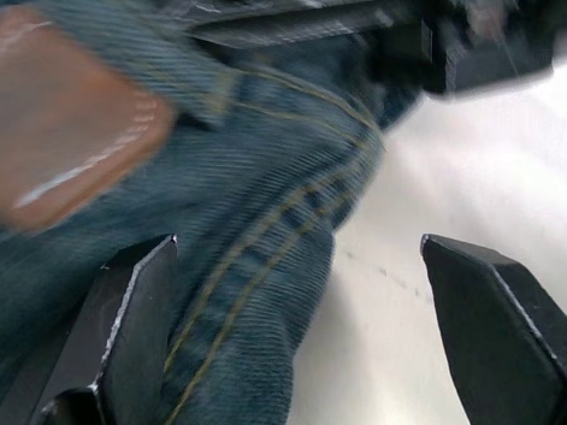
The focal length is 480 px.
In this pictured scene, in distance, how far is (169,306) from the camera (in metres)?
0.085

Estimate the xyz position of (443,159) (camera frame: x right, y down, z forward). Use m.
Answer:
(0.064, -0.021, 0.196)

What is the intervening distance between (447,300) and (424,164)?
0.108 meters

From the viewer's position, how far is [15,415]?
0.054 m

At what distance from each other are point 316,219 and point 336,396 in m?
0.043

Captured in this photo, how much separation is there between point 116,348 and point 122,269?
0.015 meters

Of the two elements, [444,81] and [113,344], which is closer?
[113,344]

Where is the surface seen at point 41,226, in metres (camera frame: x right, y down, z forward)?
(-0.042, 0.003, 0.081)

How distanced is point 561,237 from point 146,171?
6.84 inches

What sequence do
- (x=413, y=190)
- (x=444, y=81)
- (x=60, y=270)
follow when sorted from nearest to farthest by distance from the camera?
(x=60, y=270) → (x=444, y=81) → (x=413, y=190)

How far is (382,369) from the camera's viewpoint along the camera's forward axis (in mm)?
125

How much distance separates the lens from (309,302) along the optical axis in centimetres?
10.9

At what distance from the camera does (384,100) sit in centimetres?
16.3

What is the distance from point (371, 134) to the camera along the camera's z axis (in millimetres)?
132

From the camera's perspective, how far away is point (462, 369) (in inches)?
3.26

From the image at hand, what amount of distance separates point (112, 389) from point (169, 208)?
0.045 metres

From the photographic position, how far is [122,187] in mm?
91

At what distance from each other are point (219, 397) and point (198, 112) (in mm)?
56

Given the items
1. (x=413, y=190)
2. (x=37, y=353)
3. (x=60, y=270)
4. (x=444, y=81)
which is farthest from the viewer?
(x=413, y=190)

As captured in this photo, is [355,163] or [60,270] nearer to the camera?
[60,270]

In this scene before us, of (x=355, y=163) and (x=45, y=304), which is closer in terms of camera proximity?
(x=45, y=304)

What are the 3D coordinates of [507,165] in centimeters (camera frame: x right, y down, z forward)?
(9.8, -2.1, 21.3)

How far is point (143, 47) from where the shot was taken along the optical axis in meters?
0.089
